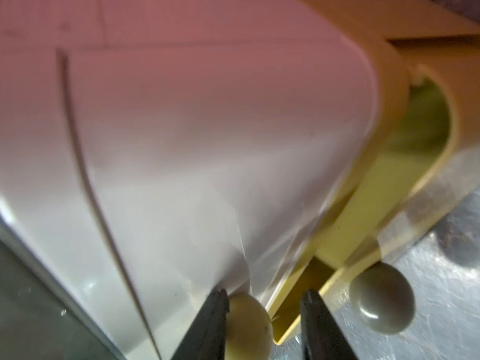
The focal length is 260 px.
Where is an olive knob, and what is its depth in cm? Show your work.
Location: (382, 303)
Edge pixels: (360, 317), (408, 282)
Span in pixels = √((408 - 360)² + (317 - 282)²) = 59 px
True span ≈ 2.7 cm
Distance from the camera = focal length × true span / span in pixels = 260 × 2.7 / 59 = 11.9 cm
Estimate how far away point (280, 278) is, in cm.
12.4
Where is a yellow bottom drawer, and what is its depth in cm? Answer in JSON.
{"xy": [478, 87], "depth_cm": 6.4}
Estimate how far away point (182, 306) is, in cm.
9.1
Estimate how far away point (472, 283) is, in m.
0.122
